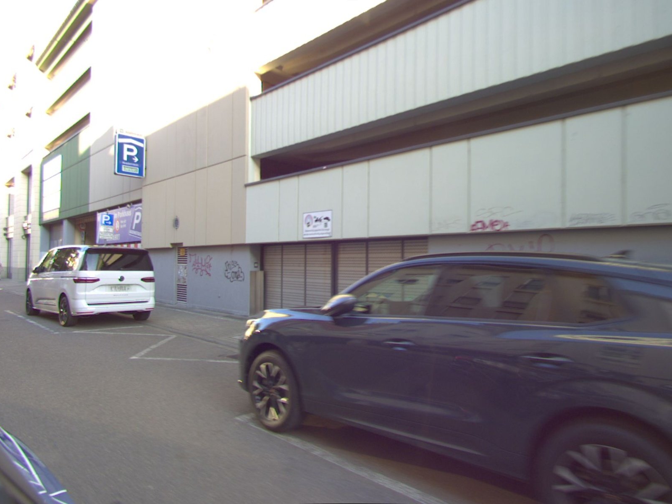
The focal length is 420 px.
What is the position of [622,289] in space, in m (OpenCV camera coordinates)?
(1.49, 0.19, 2.12)

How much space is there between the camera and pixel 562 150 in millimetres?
5913

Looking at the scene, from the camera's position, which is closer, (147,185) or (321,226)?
(321,226)

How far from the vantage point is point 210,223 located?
13.1 m

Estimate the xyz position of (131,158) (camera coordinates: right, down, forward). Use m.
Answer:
(-7.78, -3.46, 16.38)

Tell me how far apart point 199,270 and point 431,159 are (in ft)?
29.7

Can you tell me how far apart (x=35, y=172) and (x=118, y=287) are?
26118 millimetres

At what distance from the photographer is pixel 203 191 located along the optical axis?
44.1 feet

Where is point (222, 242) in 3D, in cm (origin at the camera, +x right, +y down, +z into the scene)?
(-334, -29, 1254)

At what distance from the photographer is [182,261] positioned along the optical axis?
48.8 ft

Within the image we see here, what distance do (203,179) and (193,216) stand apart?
1.27 meters

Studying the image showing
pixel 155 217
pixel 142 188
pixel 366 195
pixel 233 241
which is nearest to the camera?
pixel 366 195

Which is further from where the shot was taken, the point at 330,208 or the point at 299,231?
the point at 299,231

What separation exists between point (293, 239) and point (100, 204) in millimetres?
14977

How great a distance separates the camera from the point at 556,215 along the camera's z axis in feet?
19.6

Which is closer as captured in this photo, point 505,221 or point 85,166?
point 505,221

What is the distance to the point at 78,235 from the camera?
25.9m

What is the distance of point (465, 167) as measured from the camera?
7.01 m

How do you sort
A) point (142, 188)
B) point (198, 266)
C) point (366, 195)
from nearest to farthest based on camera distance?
point (366, 195), point (198, 266), point (142, 188)

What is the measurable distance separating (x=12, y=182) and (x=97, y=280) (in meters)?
34.7

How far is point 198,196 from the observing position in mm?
13700

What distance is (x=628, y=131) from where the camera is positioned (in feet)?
17.6

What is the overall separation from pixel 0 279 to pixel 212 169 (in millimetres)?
37418
